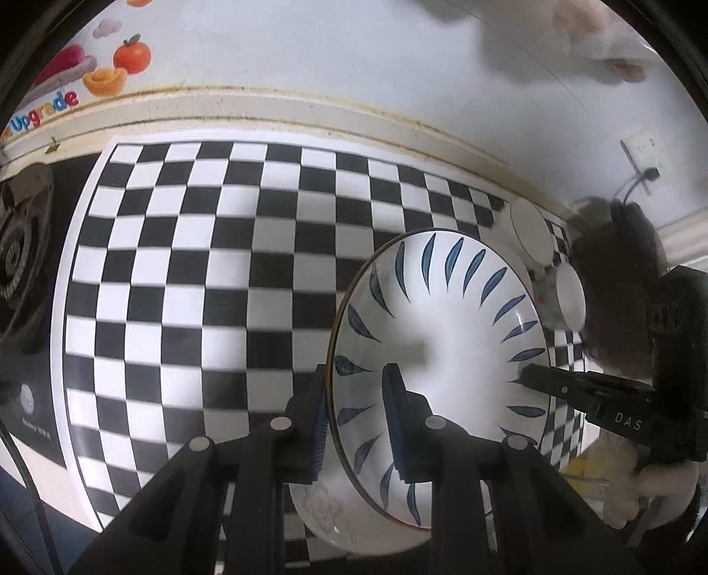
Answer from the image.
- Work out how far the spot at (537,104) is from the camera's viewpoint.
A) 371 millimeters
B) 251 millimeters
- B
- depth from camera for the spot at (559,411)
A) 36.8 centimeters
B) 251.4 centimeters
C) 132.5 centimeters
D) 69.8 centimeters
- A
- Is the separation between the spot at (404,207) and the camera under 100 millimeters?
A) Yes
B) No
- B
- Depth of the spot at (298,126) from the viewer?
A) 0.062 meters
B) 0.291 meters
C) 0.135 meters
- B
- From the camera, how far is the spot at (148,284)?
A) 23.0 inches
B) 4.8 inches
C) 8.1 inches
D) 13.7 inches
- C
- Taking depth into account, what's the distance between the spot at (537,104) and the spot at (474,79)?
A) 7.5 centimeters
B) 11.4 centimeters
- B
